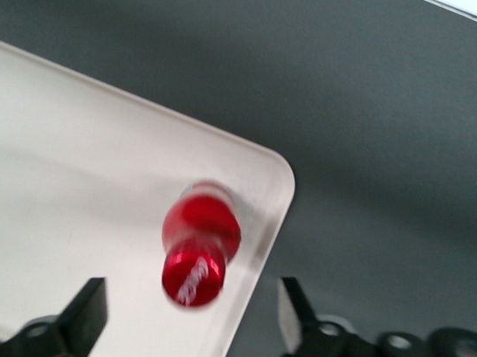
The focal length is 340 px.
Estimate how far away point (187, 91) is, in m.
0.31
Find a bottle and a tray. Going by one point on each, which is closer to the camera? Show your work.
Bottle: at (201, 230), depth ≈ 20.1 cm
Tray: at (58, 171), depth ≈ 31.3 cm
Comparison: 20.1 < 31.3
Answer: bottle
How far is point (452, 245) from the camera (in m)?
0.33
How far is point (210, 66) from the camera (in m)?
0.31
